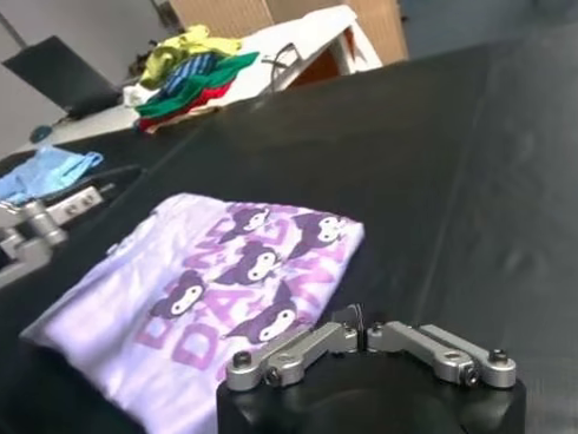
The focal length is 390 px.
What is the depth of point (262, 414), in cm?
13.5
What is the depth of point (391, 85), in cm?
53.7
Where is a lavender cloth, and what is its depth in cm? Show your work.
Location: (222, 273)
Edges: (106, 395), (277, 205)
Span in pixels = √((277 - 106)² + (395 - 205)²) = 256 px
True span ≈ 19.5 cm
Distance = focal length × true span / span in pixels = 390 × 19.5 / 256 = 29.7 cm
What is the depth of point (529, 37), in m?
0.483
